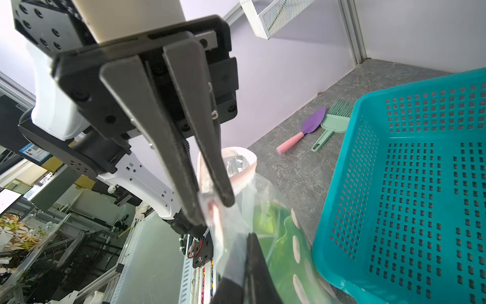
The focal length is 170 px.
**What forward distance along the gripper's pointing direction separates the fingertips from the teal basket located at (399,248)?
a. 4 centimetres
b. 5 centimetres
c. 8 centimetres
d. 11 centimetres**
d

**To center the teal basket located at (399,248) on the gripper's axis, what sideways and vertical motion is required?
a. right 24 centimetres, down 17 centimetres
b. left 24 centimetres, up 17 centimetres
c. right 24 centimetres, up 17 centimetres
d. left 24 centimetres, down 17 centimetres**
a

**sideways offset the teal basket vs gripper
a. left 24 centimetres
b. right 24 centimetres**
b

